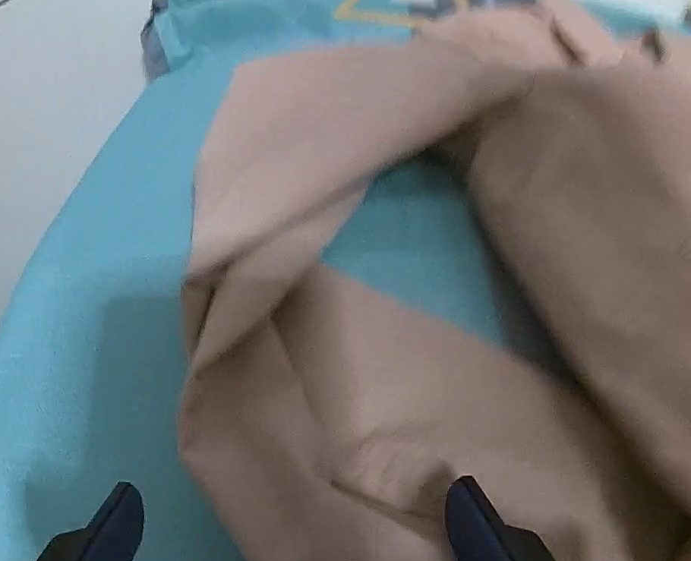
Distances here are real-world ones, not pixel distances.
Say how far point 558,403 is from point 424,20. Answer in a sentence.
A straight line from point 558,403 to point 424,20 would be 39.7 cm long.

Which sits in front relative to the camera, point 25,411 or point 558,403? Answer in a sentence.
Of point 25,411 and point 558,403, the one in front from the camera's view is point 558,403.

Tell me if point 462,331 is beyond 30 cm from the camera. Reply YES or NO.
NO

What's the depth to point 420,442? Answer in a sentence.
From where the picture was taken, point 420,442 is about 12.9 cm away.

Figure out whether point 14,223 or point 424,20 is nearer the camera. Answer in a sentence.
Weighing point 424,20 against point 14,223 for camera distance, the nearer is point 424,20.

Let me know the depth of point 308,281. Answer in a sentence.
Point 308,281 has a depth from the camera of 17.6 cm.

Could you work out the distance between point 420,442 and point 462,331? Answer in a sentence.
The straight-line distance between point 420,442 and point 462,331 is 4.8 cm.

